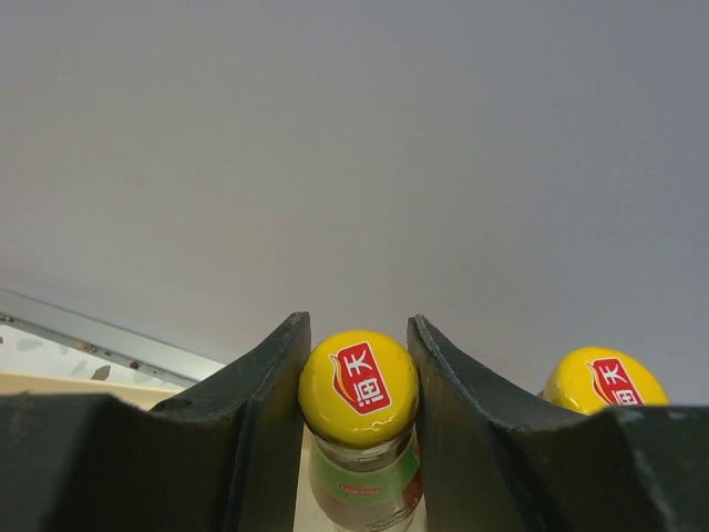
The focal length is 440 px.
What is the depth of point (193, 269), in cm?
29.2
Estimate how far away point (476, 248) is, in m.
0.218
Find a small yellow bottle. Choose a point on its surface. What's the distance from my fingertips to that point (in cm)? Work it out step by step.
Where the fingertips would meet: pixel (359, 325), depth ~ 14.9 cm
Small yellow bottle: pixel (594, 379), depth ~ 13.1 cm
Forward = object depth - fingertip depth = 13.1 - 14.9 = -1.8 cm
Right of the fingertips ~ 7.2 cm
Down from the fingertips ~ 1.5 cm
Distance = sqrt(forward**2 + right**2 + down**2) = sqrt((-1.8)**2 + 7.2**2 + 1.5**2) = 7.6 cm
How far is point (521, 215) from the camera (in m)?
0.199
